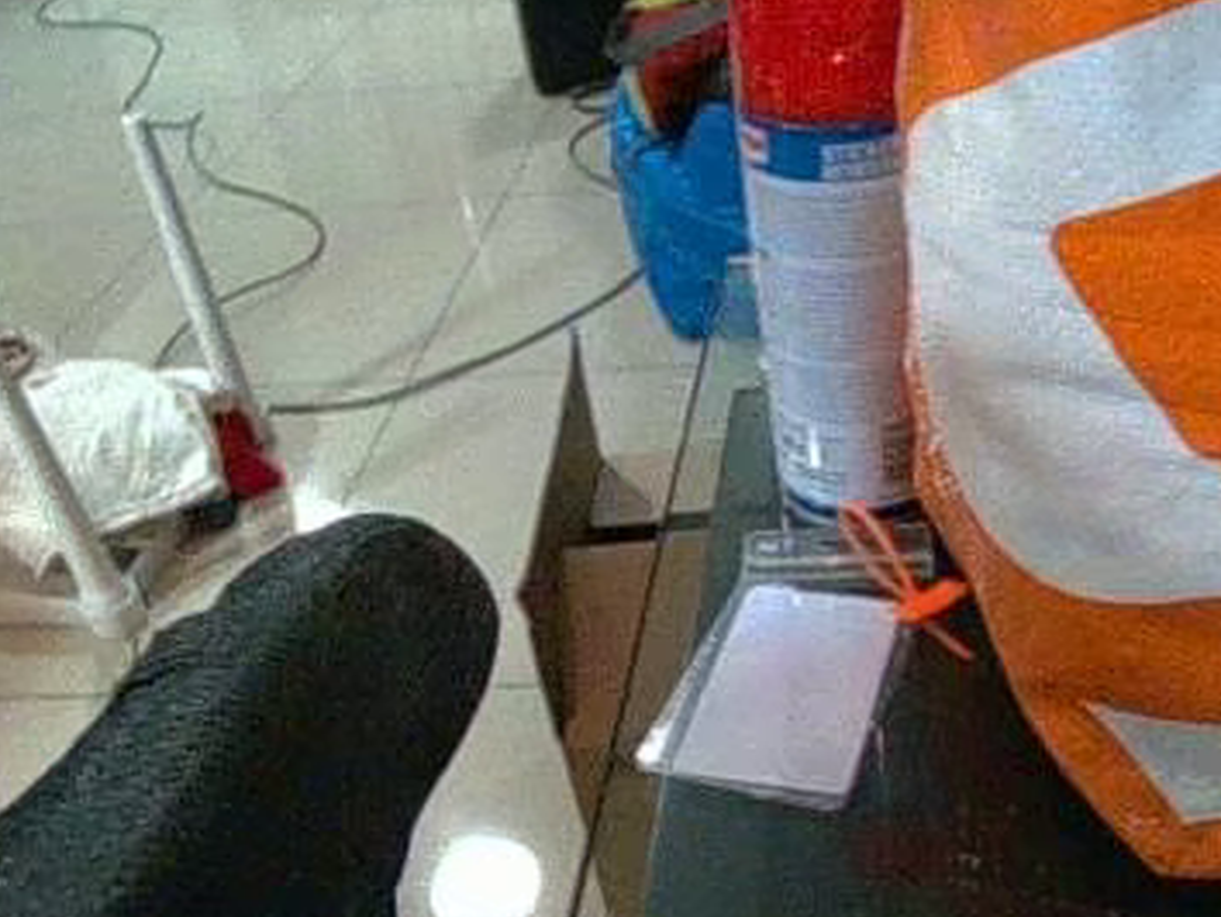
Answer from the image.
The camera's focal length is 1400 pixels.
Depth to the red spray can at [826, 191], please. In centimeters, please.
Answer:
Depth: 38.0 centimeters.
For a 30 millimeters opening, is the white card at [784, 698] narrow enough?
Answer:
No.
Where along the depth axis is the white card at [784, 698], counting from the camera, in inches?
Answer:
It's roughly 15.6 inches from the lens.
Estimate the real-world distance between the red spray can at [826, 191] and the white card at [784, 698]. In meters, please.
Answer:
It's about 0.141 meters.
